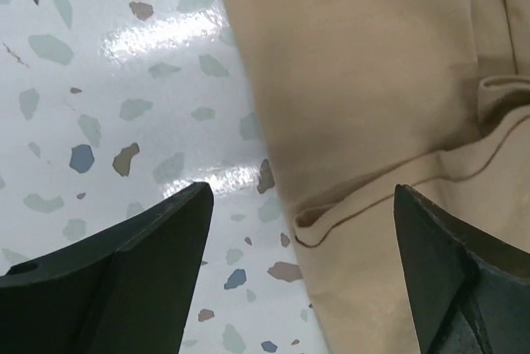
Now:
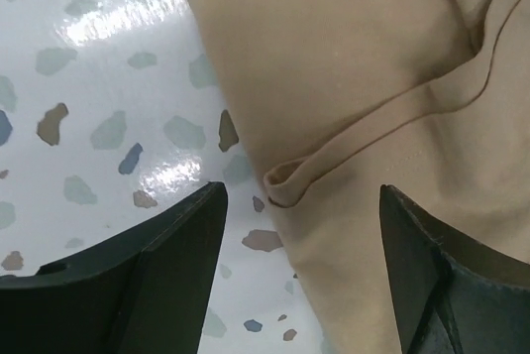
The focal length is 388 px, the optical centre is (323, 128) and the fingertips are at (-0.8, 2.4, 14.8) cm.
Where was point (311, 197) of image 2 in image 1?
[332, 239]
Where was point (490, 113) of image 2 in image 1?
[491, 187]
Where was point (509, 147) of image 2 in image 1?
[505, 213]
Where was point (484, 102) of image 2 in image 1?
[485, 178]
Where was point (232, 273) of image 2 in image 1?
[256, 297]
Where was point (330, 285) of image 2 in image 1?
[342, 316]
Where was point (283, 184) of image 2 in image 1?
[309, 228]
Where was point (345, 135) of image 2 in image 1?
[365, 189]
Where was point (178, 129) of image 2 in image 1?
[225, 172]
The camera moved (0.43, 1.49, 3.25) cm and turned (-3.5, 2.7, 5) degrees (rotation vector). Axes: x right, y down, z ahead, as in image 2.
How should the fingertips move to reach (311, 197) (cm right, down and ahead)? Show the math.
In image 1: (332, 239)
Lens distortion: small, but the parallax is too slight for a reliable depth
Depth ≈ 16.6 cm
Right of the camera = (x - centre x) * depth / focal length = (311 - 323) * 16.6 / 388 = -0.5 cm
Down from the camera = (y - centre y) * depth / focal length = (197 - 128) * 16.6 / 388 = 3.0 cm
From the fingertips = (right, down, depth) - fingertips = (-0.5, 3.0, 16.6) - (-0.8, 2.4, 14.8) = (0.3, 0.6, 1.8) cm
Would the fingertips close on that exact spot? maybe
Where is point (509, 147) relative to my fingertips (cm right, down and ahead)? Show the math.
In image 1: (505, 213)
Lens distortion: small
Without the rotation = (505, 213) rotated by (3.5, -2.7, -5) degrees = (487, 172)
Shift in y = 172 - 147 = 25 px
Pixels from centre = 172 - 128 = 44 px
Depth = (focal length * move down - pixels from centre * move ahead) / shift = (388 * 1.49 - 44 * 3.25) / 25 = (578.12 - 143) / 25 = 435.12 / 25 = 17.4 cm
Right of the camera = (x - centre x) * depth / focal length = (509 - 323) * 17.4 / 388 = 8.3 cm
Down from the camera = (y - centre y) * depth / focal length = (147 - 128) * 17.4 / 388 = 0.9 cm
From the fingertips = (right, down, depth) - fingertips = (8.3, 0.9, 17.4) - (-0.8, 2.4, 14.8) = (9.1, -1.5, 2.6) cm
Would the fingertips close on that exact spot? no
